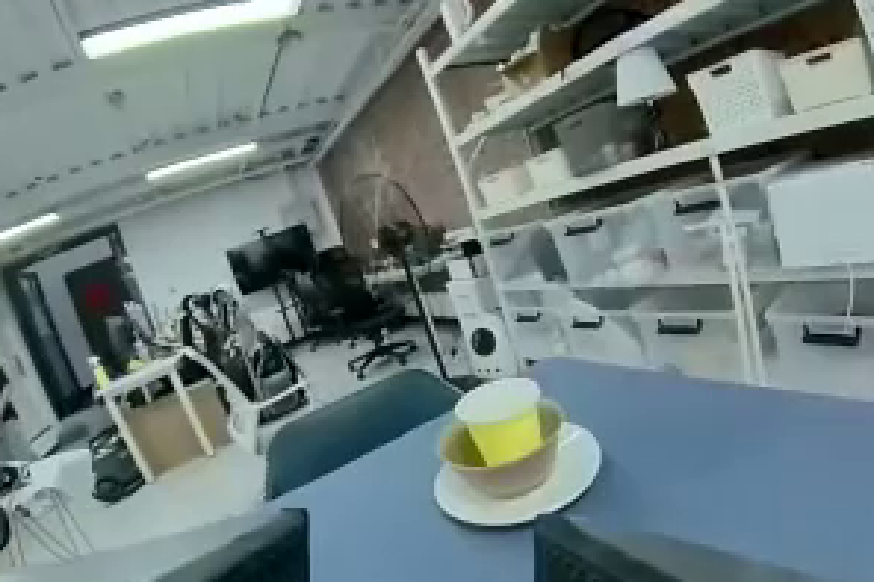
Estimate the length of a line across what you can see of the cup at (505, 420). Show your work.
Real size ≈ 6.2 cm
Edges: (471, 435), (539, 406)
Size in pixels = √((539 - 471)² + (435 - 406)²) = 74 px
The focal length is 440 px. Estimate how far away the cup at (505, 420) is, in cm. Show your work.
Distance from the camera = focal length · real size / size in pixels = 440 · 6.2 / 74 = 36.9 cm
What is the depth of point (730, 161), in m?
1.57
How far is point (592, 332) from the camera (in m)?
1.90
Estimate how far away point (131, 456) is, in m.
3.00
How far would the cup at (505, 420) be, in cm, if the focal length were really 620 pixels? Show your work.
Distance from the camera = focal length · real size / size in pixels = 620 · 6.2 / 74 = 51.9 cm
